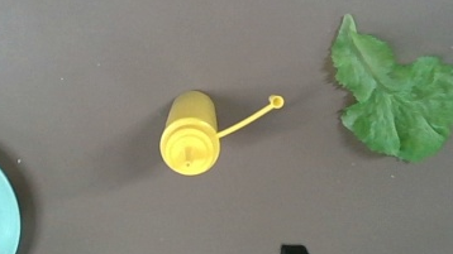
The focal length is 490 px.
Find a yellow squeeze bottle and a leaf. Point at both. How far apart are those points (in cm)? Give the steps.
Yellow squeeze bottle: at (190, 139), depth: about 37.8 cm
Leaf: at (404, 114), depth: about 50.8 cm
Offset across the image: about 22.8 cm
Depth offset = 50.8 - 37.8 = 13.0 cm
Distance = sqrt(offset across the image^2 + depth offset^2) = sqrt(22.8^2 + 13.0^2) = 26.2 cm
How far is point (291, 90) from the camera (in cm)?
52.0
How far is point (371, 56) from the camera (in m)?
0.501
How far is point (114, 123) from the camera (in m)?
0.533
